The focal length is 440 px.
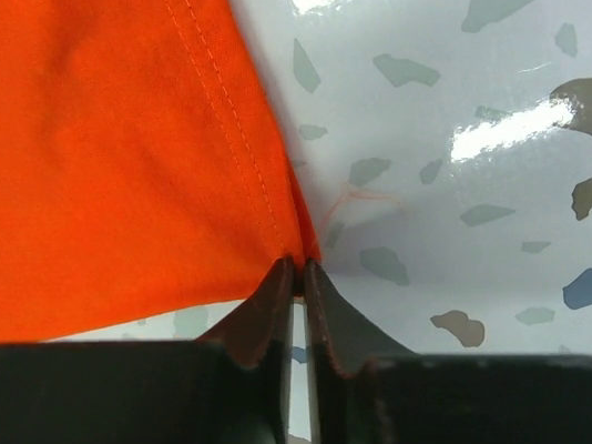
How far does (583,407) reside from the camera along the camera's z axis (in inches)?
1.20

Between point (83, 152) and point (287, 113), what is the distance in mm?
73

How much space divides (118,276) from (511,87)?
152mm

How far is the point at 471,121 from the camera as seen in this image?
0.405 feet

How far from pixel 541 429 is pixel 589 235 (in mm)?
122

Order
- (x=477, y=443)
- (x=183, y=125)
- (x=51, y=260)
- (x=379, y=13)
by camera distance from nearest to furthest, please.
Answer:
(x=477, y=443) → (x=379, y=13) → (x=183, y=125) → (x=51, y=260)

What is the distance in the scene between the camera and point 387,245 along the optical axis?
0.476 feet

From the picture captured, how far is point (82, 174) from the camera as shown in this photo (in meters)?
0.155

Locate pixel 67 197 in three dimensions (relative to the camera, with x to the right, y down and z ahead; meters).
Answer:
(-0.085, -0.009, 0.161)

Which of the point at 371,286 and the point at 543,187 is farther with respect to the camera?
the point at 371,286

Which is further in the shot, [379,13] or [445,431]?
[379,13]

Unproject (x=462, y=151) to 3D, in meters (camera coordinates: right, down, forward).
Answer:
(0.049, -0.021, 0.127)

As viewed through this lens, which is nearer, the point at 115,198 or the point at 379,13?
the point at 379,13

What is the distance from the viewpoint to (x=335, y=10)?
0.120m

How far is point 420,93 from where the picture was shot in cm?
12.4

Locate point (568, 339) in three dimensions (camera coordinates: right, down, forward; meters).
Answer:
(0.092, 0.039, 0.144)

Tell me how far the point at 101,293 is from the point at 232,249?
0.065 metres

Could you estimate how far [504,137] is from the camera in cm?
12.3

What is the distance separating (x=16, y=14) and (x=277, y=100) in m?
0.085

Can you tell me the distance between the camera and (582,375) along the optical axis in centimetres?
3.2

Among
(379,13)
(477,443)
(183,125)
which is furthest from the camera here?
(183,125)

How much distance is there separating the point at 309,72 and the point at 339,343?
0.083 m

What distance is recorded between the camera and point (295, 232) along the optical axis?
145 mm
